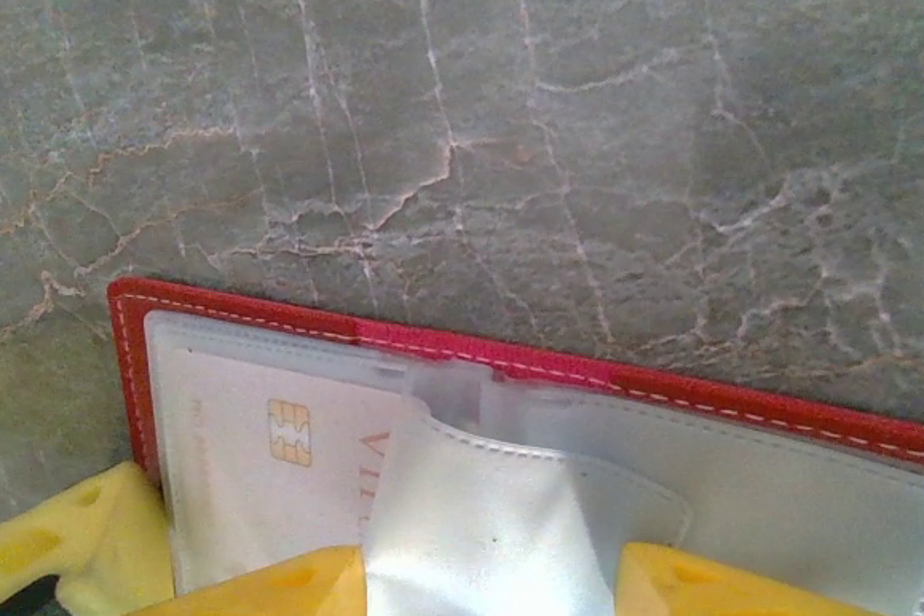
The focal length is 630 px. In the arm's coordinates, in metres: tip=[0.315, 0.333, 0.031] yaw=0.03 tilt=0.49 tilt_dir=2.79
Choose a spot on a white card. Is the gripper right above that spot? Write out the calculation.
White card: pixel (259, 495)
Going straight down, the gripper lands at: (501, 559)
Error right in the image ≈ -0.051 m
Error up in the image ≈ -0.002 m
Image right, in the arm's axes = (cos(yaw), sin(yaw)) = (cos(0.03), sin(0.03)) = (1.000, 0.030)
Image up, in the arm's axes = (-sin(yaw), cos(yaw)) = (-0.030, 1.000)
Move = error right × image right + error up × image up = -0.051 × (1.000, 0.030) + (-0.002) × (-0.030, 1.000) = (-0.051, -0.004) m
Goal = tip + move = (0.315, 0.333) + (-0.051, -0.004) = (0.264, 0.329) m
Length of the move = √((-0.051)² + (-0.004)²) = 0.051 m
Lined up (within 0.02 m)? 0.051 ≥ 0.02, so no
